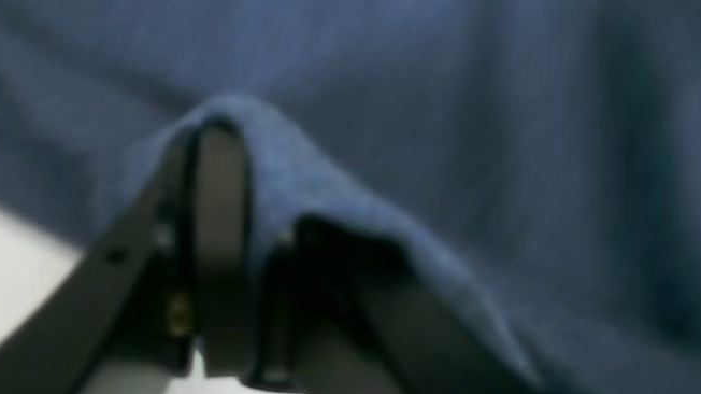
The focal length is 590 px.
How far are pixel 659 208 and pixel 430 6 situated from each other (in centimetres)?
11.9

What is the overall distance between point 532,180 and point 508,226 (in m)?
0.020

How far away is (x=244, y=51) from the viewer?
27.9 cm

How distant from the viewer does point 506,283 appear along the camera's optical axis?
22.7cm

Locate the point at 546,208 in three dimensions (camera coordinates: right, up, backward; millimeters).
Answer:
(71, -4, -235)

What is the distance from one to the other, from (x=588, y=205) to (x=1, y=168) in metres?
0.280

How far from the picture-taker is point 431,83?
0.258 meters

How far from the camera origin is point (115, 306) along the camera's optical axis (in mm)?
69

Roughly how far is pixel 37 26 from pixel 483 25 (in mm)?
239

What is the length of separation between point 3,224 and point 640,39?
0.993ft

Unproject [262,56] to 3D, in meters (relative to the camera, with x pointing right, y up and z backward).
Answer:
(-0.042, 0.066, -0.276)

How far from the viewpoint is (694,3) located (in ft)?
0.809

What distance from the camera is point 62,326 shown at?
0.065 metres

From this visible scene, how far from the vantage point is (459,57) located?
0.258 metres

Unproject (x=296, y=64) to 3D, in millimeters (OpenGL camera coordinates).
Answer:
(-26, 61, -270)

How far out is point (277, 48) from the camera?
0.902ft

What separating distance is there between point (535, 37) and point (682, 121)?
2.38 inches

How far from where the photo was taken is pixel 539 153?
0.790 feet
